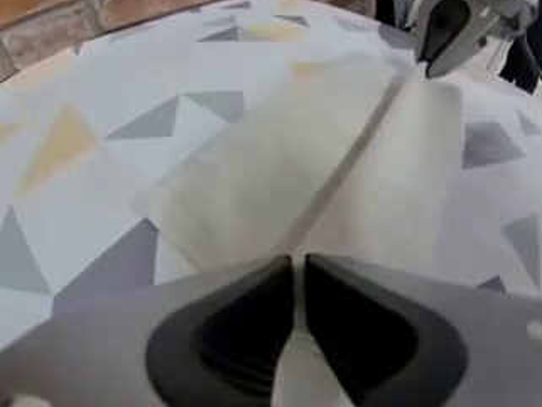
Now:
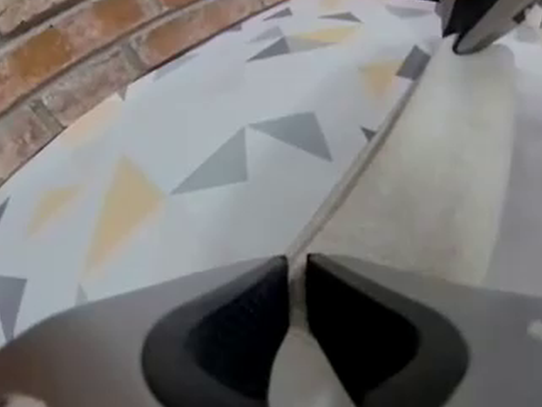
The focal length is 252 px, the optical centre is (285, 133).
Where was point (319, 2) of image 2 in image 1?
[278, 2]
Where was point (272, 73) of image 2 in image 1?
[216, 55]
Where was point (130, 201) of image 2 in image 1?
[68, 141]
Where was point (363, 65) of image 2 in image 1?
[297, 62]
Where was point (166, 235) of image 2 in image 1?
[94, 171]
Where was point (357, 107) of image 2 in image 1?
[281, 94]
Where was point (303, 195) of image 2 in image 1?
[216, 153]
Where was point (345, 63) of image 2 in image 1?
[282, 58]
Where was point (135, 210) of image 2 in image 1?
[71, 149]
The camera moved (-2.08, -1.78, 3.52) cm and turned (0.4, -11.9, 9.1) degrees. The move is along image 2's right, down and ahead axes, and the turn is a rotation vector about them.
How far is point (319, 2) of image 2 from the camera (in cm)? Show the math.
Match in image 1: (278, 2)
Lens distortion: too large to triangulate
Depth by eye ~ 44.1 cm
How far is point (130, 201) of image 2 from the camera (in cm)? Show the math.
Match in image 1: (68, 141)
Lens distortion: too large to triangulate
Depth by eye ~ 17.0 cm
